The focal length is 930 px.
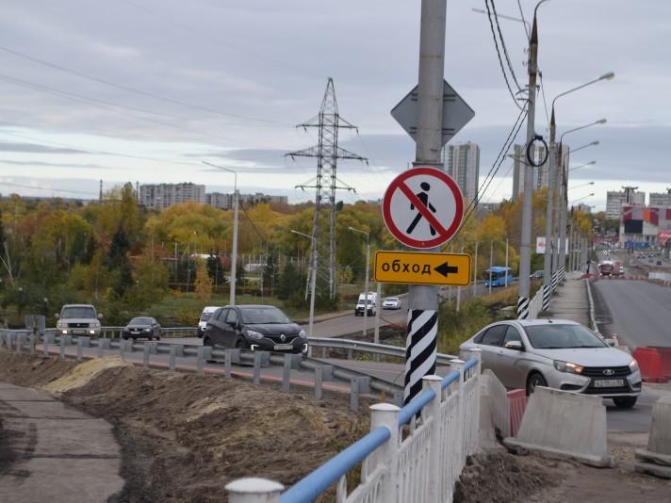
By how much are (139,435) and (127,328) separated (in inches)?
1347

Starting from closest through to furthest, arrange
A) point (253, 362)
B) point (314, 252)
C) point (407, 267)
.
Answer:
point (407, 267) < point (253, 362) < point (314, 252)

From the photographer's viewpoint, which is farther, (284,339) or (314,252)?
(314,252)

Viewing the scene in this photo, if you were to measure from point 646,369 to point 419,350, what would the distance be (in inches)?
564

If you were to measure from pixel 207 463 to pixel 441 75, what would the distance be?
6.80 m

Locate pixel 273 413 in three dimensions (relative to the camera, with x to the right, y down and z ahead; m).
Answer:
(-0.99, 2.62, 15.00)

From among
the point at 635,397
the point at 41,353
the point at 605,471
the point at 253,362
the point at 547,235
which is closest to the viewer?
the point at 605,471

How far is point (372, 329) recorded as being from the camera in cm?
7426

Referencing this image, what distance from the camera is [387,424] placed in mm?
5036

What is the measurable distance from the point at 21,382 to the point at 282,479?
1858 cm

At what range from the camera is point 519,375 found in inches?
651

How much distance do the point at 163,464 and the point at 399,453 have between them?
865 cm

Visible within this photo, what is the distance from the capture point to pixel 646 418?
51.1 feet

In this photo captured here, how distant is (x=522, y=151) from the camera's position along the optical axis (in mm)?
29290

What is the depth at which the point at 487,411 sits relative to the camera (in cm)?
1137

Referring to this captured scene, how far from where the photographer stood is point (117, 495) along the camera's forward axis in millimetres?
11286

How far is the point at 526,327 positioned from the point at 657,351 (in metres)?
6.37

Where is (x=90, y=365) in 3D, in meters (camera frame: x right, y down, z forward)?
(-6.63, 3.11, 25.21)

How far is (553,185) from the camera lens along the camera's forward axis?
45.9 metres

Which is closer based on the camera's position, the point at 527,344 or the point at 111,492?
the point at 111,492

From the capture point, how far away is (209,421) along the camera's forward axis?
1595 centimetres

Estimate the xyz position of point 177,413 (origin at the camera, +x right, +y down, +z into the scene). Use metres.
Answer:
(-3.01, 3.08, 17.74)

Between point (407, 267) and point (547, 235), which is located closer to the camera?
point (407, 267)
